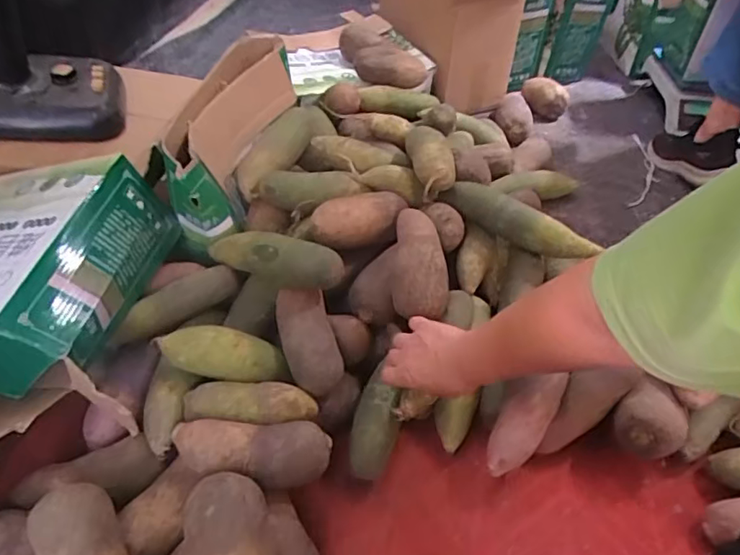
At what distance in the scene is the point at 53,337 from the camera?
22.60 inches

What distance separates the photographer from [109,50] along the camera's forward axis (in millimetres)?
1298

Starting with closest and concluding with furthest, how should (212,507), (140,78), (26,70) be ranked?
(212,507) → (26,70) → (140,78)

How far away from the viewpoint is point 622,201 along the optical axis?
110.5cm

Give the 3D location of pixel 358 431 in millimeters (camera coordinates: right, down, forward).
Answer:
(-14, 186, 670)

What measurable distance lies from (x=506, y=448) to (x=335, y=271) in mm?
287

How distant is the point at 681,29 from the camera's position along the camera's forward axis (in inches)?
52.32

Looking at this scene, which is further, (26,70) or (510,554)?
(26,70)

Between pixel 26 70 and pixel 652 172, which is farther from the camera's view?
pixel 652 172

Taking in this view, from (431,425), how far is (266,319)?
251mm

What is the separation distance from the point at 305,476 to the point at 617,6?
1.450 meters

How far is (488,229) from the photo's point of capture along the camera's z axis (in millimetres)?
787

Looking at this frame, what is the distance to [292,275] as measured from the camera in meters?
0.666

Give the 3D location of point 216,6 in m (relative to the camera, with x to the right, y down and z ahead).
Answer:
(-0.465, -0.821, 1.695)

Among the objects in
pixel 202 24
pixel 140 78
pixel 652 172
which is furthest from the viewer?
pixel 202 24

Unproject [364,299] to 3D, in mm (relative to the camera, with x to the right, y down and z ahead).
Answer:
(-7, 27, 705)

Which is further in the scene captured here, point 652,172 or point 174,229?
point 652,172

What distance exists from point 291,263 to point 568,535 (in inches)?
17.50

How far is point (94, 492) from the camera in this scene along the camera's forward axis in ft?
1.787

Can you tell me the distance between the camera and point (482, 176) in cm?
88.7

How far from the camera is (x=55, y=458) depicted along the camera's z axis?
0.713 meters

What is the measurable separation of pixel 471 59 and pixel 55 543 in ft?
3.997

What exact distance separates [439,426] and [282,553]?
0.240 meters
